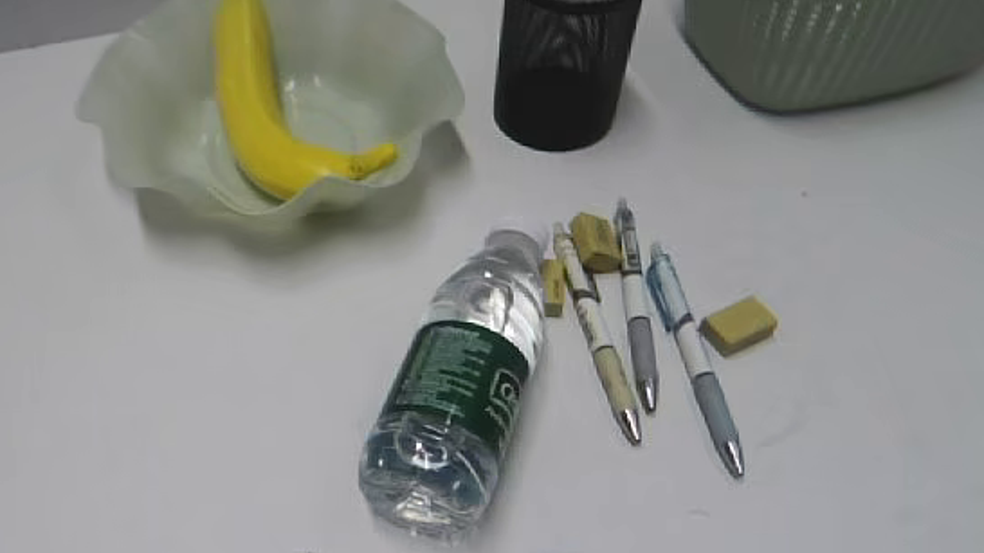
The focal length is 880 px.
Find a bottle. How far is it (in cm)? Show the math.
Location: (440, 435)
Endpoints: (407, 356), (522, 394)
Span in the image = √((522 - 407)² + (394 - 356)²) = 121 px
True span ≈ 5.3 cm
Depth = focal length × true span / span in the image = 880 × 5.3 / 121 = 38.5 cm
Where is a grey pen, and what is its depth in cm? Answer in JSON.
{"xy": [673, 308], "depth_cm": 46.2}
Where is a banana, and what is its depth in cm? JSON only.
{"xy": [282, 164], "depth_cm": 49.1}
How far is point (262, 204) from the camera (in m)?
0.512
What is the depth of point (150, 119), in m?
0.531
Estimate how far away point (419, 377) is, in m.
0.381
